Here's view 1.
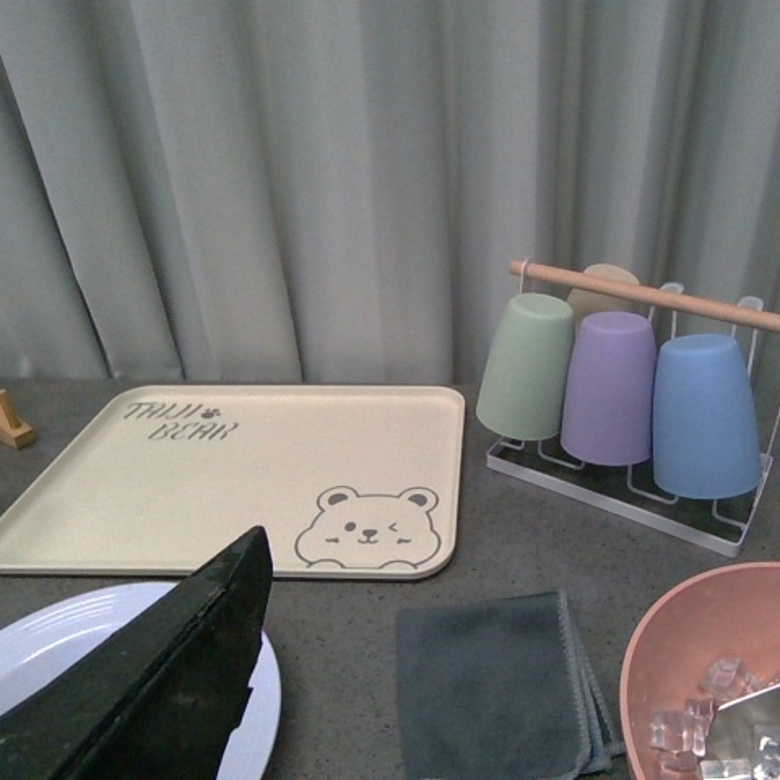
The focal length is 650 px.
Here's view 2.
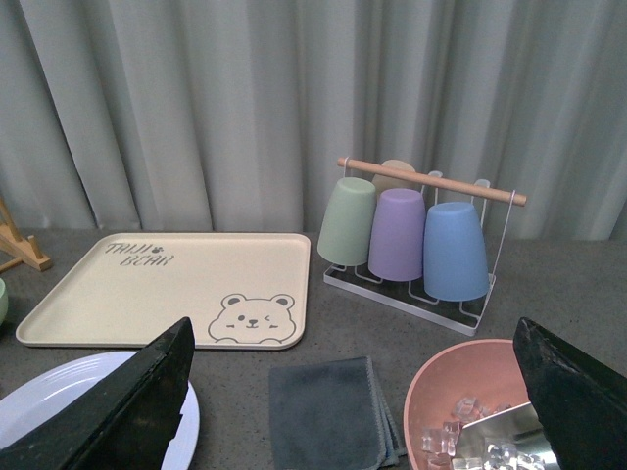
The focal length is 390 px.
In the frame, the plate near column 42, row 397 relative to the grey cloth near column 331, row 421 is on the left.
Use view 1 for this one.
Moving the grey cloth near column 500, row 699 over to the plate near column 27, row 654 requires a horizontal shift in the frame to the left.
